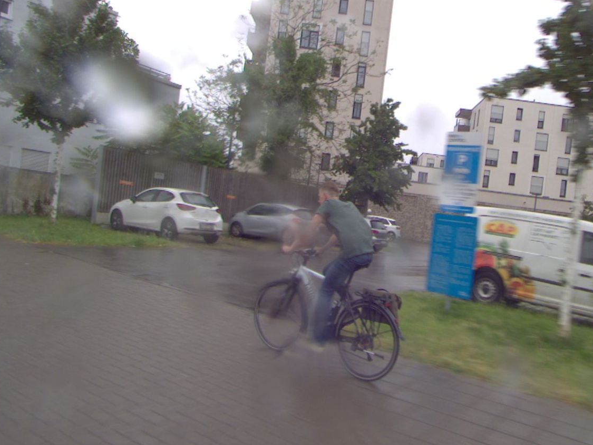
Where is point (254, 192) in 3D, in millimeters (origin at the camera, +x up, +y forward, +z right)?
(1259, 23217, -1723)

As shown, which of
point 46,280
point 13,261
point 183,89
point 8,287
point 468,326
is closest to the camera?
point 468,326

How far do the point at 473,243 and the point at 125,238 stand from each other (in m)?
10.1

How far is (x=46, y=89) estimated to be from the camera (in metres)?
13.7

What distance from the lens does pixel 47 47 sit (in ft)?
45.2

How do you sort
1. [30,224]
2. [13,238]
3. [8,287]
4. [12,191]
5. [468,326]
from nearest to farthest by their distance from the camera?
[468,326]
[8,287]
[13,238]
[30,224]
[12,191]

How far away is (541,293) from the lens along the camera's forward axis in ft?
28.0

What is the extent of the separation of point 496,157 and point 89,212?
59448 millimetres

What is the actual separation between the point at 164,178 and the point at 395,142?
11.5 meters

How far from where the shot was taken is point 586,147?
6148 millimetres

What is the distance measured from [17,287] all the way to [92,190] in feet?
40.7

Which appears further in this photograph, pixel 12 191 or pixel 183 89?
pixel 183 89

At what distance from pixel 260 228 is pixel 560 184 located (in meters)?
59.2

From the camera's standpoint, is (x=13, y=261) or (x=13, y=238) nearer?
(x=13, y=261)

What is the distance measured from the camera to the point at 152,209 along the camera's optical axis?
1595 centimetres

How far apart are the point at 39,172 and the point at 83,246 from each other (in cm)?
1111

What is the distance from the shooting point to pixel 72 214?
1902 cm

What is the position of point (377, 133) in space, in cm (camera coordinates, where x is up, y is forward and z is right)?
(423, 2535, 401)

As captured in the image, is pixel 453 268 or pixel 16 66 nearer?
pixel 453 268

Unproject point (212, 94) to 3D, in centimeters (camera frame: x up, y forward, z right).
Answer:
(620, 2697, -411)

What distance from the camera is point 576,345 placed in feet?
19.7

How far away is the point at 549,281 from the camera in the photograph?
8.43 meters

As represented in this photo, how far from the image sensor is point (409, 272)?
7904mm
